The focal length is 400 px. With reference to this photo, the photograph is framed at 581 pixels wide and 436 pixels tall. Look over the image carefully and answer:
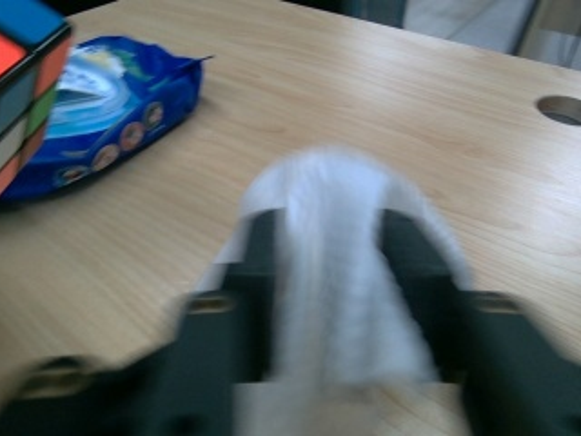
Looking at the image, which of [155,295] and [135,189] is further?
[135,189]

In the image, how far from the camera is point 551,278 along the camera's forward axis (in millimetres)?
206

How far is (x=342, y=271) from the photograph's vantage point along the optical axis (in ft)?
0.301

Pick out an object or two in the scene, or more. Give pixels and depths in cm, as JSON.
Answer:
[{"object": "packet", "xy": [113, 109], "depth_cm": 28.1}, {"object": "wipe", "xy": [340, 273], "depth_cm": 9.1}]

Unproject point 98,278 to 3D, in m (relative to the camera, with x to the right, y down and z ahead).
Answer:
(-0.102, 0.033, 0.212)

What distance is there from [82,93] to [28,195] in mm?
83

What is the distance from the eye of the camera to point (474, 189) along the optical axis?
0.841ft

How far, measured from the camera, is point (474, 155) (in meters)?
0.283

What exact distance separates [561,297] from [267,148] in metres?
0.204

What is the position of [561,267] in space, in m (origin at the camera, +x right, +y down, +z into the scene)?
(0.148, 0.027, 0.211)

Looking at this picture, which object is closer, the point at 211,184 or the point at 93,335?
the point at 93,335

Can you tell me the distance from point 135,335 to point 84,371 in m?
0.139

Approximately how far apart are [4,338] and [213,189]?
0.135 meters

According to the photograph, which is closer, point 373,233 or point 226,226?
point 373,233

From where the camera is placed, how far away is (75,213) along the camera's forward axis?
248 mm

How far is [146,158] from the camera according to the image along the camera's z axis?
286mm

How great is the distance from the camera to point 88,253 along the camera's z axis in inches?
8.86

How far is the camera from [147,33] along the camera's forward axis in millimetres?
454
